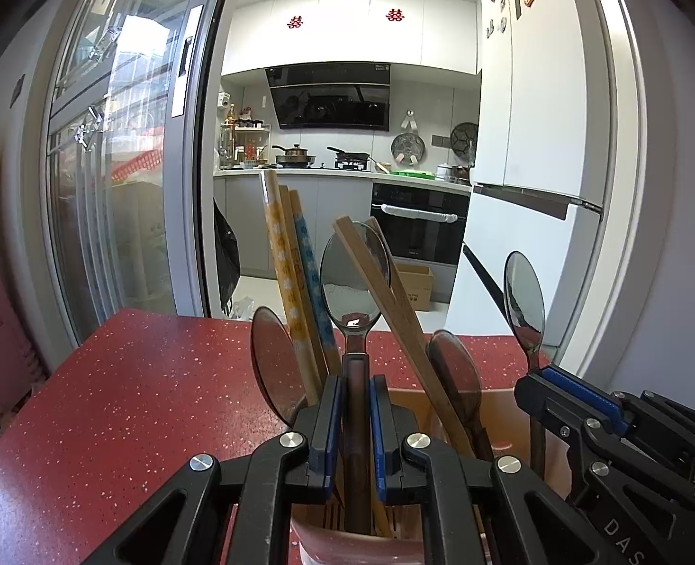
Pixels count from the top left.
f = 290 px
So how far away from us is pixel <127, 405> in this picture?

Pixel <127, 405> sits 243 mm from the camera.

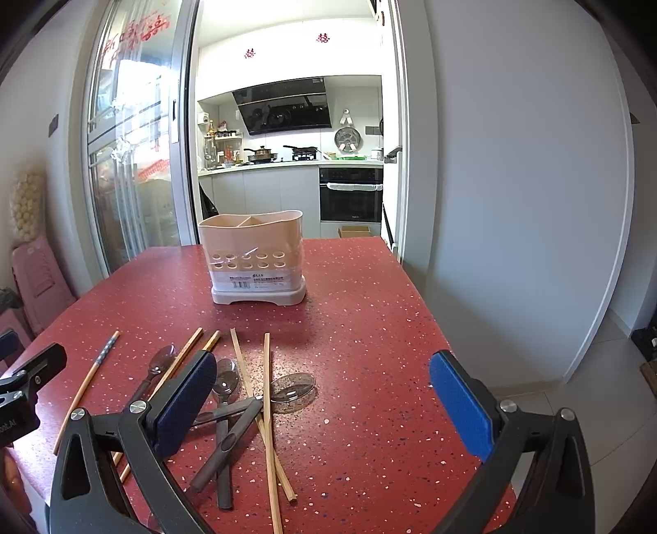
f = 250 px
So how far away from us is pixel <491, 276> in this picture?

Pixel <491, 276> sits 543 mm from the camera.

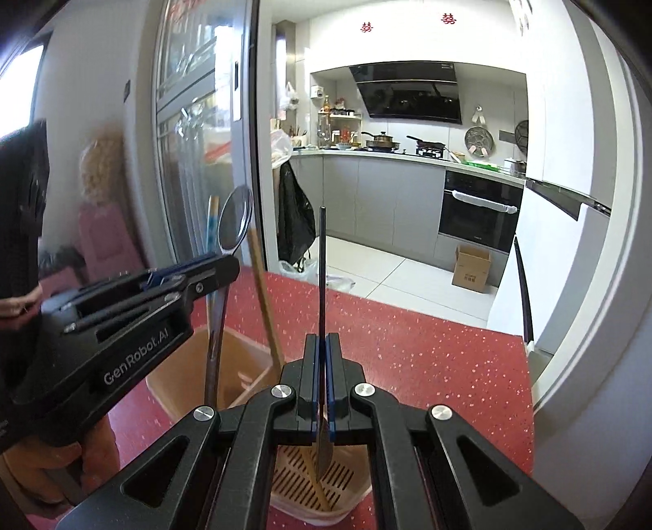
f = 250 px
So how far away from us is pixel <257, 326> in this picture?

Pixel <257, 326> sits 385 mm from the camera.

